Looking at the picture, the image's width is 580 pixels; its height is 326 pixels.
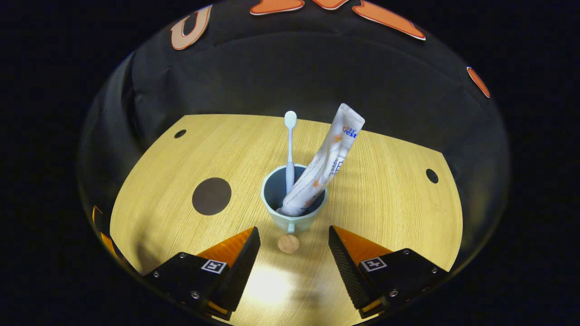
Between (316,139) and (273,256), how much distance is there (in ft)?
0.988

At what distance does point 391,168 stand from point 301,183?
10.25 inches

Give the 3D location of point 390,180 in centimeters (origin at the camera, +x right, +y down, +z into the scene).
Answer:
(22.0, 3.4, 26.3)

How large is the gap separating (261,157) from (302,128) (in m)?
0.153

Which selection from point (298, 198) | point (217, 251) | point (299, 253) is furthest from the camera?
point (299, 253)

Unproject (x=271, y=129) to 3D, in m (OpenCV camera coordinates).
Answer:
(-0.053, -0.116, 0.382)

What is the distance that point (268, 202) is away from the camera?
173mm

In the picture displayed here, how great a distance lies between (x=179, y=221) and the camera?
20.7 cm

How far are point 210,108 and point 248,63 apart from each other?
0.280 metres

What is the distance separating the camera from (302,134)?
14.48 inches

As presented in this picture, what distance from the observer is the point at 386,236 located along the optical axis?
0.188m

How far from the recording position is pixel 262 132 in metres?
0.374

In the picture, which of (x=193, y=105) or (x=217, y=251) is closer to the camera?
(x=217, y=251)

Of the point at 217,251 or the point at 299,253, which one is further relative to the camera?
the point at 299,253

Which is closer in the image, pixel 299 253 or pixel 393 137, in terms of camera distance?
pixel 299 253

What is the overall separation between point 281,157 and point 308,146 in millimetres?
71

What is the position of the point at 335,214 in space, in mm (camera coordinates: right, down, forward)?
(75, 92, 226)

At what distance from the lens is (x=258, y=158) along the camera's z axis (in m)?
0.312

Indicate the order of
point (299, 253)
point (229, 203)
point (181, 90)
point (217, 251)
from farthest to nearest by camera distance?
point (181, 90) > point (229, 203) > point (299, 253) > point (217, 251)

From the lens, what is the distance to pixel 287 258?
0.587ft

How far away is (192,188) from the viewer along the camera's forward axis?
26.1 centimetres

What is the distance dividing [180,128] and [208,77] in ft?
0.854

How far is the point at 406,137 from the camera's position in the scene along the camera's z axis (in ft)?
1.068
